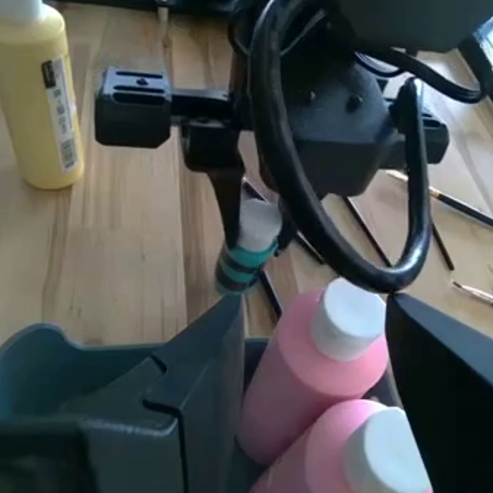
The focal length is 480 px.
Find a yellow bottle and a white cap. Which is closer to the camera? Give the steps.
Yellow bottle: pixel (21, 24), depth ≈ 28.4 cm
White cap: pixel (348, 319), depth ≈ 17.6 cm
Compare the depths: 17.6 < 28.4
Closer: white cap
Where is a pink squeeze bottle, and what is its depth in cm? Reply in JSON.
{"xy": [325, 359], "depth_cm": 18.8}
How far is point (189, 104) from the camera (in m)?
0.23
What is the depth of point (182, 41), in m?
0.55
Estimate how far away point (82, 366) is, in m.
0.27
